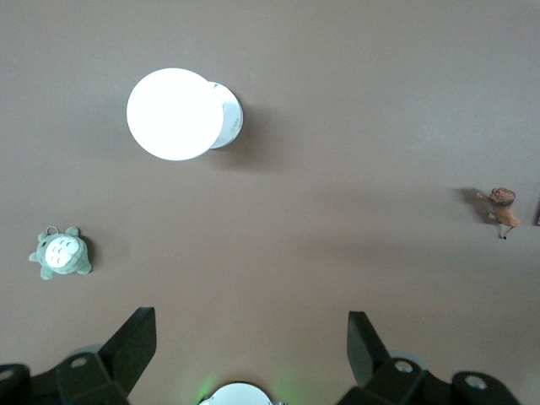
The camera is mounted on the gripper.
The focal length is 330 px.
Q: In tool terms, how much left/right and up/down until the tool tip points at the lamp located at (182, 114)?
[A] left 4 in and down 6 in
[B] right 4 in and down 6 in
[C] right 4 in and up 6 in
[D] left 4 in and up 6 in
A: D
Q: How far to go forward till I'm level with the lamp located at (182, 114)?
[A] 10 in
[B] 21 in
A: A
